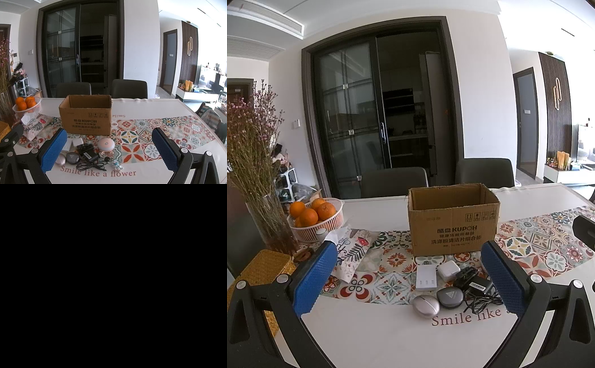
Comparing the little figurine seen at <117, 164> and the patterned runner seen at <142, 136>, the more distant object is the patterned runner.
The front-to-back separation from the tissue pouch seen at <36, 126> back to point <51, 57> is 115 cm.
Of the two, the open cardboard box seen at <87, 117> and point <80, 156>, the farther is the open cardboard box seen at <87, 117>.
Point <183, 43> has a depth from the camera of 204 cm.
